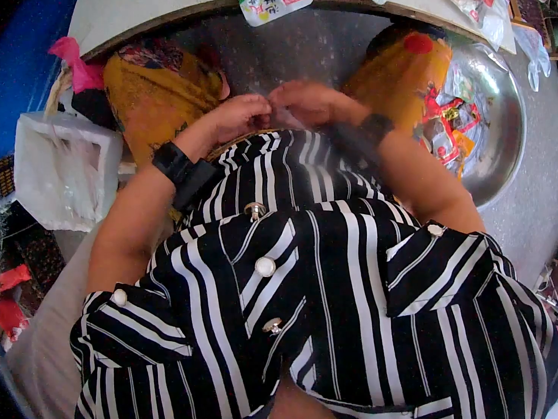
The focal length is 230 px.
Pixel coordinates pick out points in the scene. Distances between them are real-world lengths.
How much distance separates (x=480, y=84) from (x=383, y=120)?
0.87 meters

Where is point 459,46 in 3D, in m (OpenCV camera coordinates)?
(0.642, -0.619, 0.493)

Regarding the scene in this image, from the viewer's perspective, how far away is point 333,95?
0.29 metres

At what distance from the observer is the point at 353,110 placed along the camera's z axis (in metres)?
0.29

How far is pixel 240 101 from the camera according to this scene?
303 millimetres

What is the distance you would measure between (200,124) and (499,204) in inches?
54.61

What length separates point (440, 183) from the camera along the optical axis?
225 mm

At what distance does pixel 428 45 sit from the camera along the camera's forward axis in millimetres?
220

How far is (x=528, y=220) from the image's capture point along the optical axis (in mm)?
836

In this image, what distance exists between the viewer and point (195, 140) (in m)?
0.28

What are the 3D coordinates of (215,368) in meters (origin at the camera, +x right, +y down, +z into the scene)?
(-0.039, 0.089, 0.105)

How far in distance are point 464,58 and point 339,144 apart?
82.9 cm

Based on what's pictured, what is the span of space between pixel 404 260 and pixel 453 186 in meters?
0.17

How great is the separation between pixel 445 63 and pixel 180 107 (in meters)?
0.41

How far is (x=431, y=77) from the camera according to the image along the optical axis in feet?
0.79

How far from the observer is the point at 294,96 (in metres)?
0.31

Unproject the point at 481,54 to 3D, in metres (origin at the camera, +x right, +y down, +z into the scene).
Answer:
(0.706, -0.579, 0.443)

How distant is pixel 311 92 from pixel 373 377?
33.4cm
